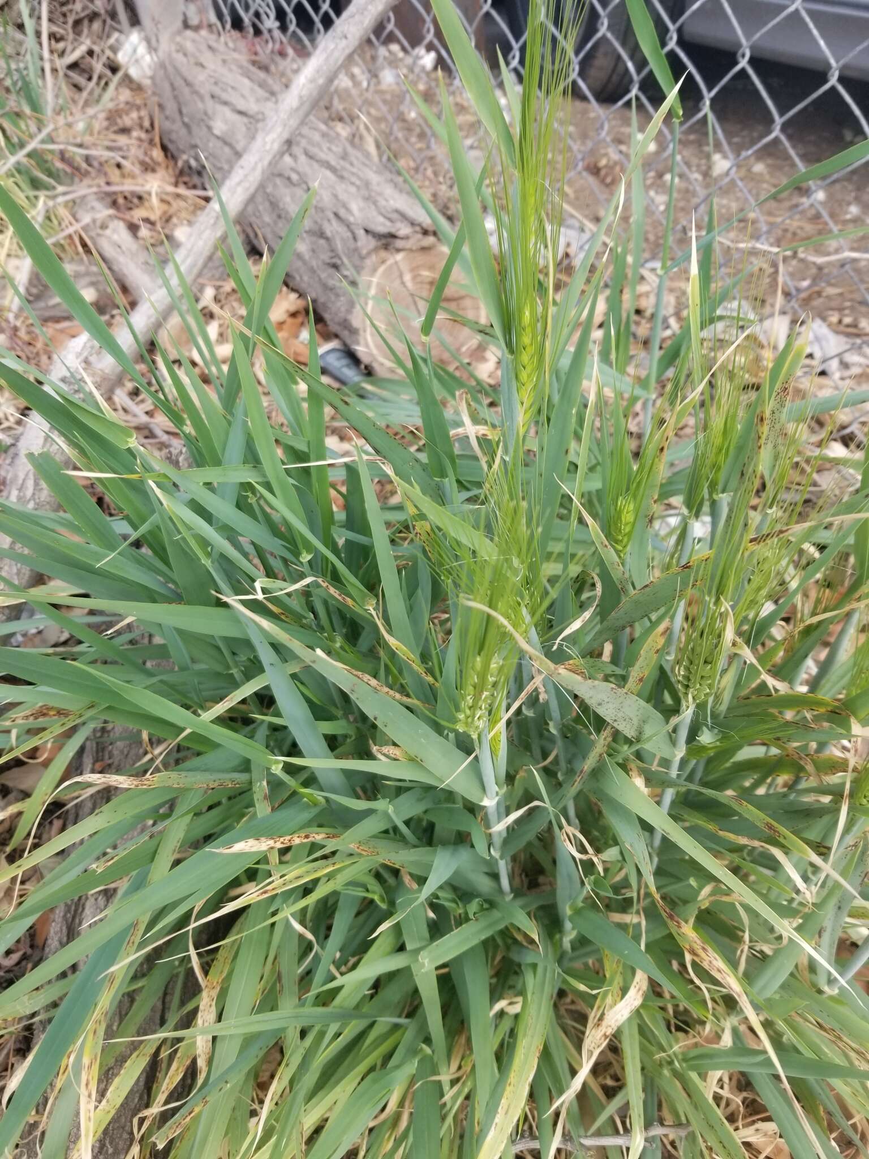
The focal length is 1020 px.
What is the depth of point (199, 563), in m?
0.647
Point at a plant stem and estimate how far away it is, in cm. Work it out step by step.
Location: (494, 811)
Edge pixels: (484, 729), (508, 900)
Apparent span = √((508 − 484)² + (900 − 729)²) = 173 px
Real span ≈ 9.4 cm
Depth = focal length × real span ÷ apparent span = 1020 × 9.4 ÷ 173 = 55.4 cm
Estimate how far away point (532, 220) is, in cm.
45.9
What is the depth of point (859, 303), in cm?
126.1
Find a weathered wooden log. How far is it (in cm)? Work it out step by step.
Location: (307, 160)
Edge pixels: (163, 49), (423, 310)
Apparent span = √((423 − 163)² + (310 − 49)²) = 368 px
Real span ≈ 44.6 cm
Depth = focal length × real span ÷ apparent span = 1020 × 44.6 ÷ 368 = 123.6 cm
